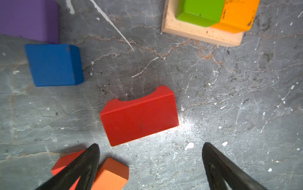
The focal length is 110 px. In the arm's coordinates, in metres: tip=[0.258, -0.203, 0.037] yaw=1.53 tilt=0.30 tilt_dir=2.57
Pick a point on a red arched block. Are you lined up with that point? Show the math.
Red arched block: at (139, 115)
Where the gripper would land: (146, 131)
Offset right in the picture ≈ -0.008 m
Offset up in the picture ≈ 0.033 m
Picture right, in the arm's axes = (cos(yaw), sin(yaw)) = (cos(1.53), sin(1.53)) = (0.041, 0.999)
Picture up, in the arm's axes = (-sin(yaw), cos(yaw)) = (-0.999, 0.041)
Move = offset right * picture right + offset up * picture up = -0.008 * (0.041, 0.999) + 0.033 * (-0.999, 0.041) = (-0.033, -0.007) m
Target = tip + move = (0.258, -0.203) + (-0.033, -0.007) = (0.225, -0.210) m
Length of the move = sqrt((-0.033)^2 + (-0.007)^2) = 0.034 m
Lined up (within 0.02 m)? 0.034 >= 0.02, so no
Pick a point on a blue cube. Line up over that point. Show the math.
Blue cube: at (54, 65)
Where the gripper would land: (146, 131)
Offset right in the picture ≈ -0.071 m
Offset up in the picture ≈ 0.070 m
Picture right, in the arm's axes = (cos(yaw), sin(yaw)) = (cos(1.53), sin(1.53)) = (0.041, 0.999)
Picture up, in the arm's axes = (-sin(yaw), cos(yaw)) = (-0.999, 0.041)
Move = offset right * picture right + offset up * picture up = -0.071 * (0.041, 0.999) + 0.070 * (-0.999, 0.041) = (-0.073, -0.068) m
Target = tip + move = (0.258, -0.203) + (-0.073, -0.068) = (0.185, -0.271) m
Length of the move = sqrt((-0.073)^2 + (-0.068)^2) = 0.100 m
Lined up to begin with (within 0.02 m)? 0.100 >= 0.02, so no
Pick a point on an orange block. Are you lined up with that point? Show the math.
Orange block: at (237, 14)
Where the gripper would land: (146, 131)
Offset right in the picture ≈ 0.067 m
Offset up in the picture ≈ 0.104 m
Picture right, in the arm's axes = (cos(yaw), sin(yaw)) = (cos(1.53), sin(1.53)) = (0.041, 0.999)
Picture up, in the arm's axes = (-sin(yaw), cos(yaw)) = (-0.999, 0.041)
Move = offset right * picture right + offset up * picture up = 0.067 * (0.041, 0.999) + 0.104 * (-0.999, 0.041) = (-0.101, 0.071) m
Target = tip + move = (0.258, -0.203) + (-0.101, 0.071) = (0.157, -0.132) m
Length of the move = sqrt((-0.101)^2 + 0.071^2) = 0.123 m
Lined up (within 0.02 m)? 0.123 >= 0.02, so no
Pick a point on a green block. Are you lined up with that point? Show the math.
Green block: at (200, 13)
Where the gripper would land: (146, 131)
Offset right in the picture ≈ 0.036 m
Offset up in the picture ≈ 0.104 m
Picture right, in the arm's axes = (cos(yaw), sin(yaw)) = (cos(1.53), sin(1.53)) = (0.041, 0.999)
Picture up, in the arm's axes = (-sin(yaw), cos(yaw)) = (-0.999, 0.041)
Move = offset right * picture right + offset up * picture up = 0.036 * (0.041, 0.999) + 0.104 * (-0.999, 0.041) = (-0.102, 0.040) m
Target = tip + move = (0.258, -0.203) + (-0.102, 0.040) = (0.156, -0.163) m
Length of the move = sqrt((-0.102)^2 + 0.040^2) = 0.110 m
Lined up (within 0.02 m)? 0.110 >= 0.02, so no
